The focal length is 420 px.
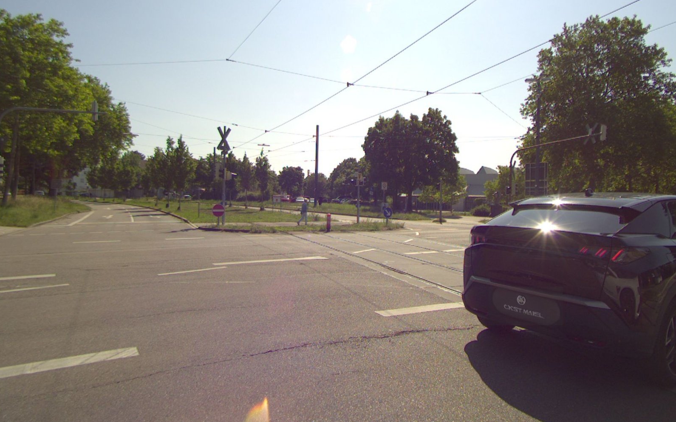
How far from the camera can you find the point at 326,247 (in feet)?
40.2

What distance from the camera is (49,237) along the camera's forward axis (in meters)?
13.2

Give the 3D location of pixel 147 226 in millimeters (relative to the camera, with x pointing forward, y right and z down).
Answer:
(18638, -8649, 665)

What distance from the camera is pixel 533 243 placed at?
3465mm

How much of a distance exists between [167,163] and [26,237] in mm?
24979

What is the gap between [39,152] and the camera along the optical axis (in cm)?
4413

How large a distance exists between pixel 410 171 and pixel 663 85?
23642 mm

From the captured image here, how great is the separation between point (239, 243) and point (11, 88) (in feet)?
72.4

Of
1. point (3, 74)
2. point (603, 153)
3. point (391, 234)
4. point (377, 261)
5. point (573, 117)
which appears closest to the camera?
point (377, 261)

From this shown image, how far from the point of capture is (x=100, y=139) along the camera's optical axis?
173ft

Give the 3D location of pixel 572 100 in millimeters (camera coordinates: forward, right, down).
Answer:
(35422, 19477, -8815)

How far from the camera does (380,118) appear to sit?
53031 mm

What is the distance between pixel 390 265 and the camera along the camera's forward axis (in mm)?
9239

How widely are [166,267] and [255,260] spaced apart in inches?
74.8

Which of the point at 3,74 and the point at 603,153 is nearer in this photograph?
the point at 3,74

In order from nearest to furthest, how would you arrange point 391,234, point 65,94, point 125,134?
1. point 391,234
2. point 65,94
3. point 125,134

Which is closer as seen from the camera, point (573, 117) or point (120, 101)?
point (573, 117)

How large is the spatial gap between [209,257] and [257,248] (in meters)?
1.95

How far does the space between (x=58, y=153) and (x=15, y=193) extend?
46.0 feet

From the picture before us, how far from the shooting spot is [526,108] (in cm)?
4404

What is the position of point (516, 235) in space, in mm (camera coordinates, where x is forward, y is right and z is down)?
(3530, 1465, 195)

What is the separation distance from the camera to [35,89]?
2684 cm

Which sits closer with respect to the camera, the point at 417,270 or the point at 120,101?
the point at 417,270
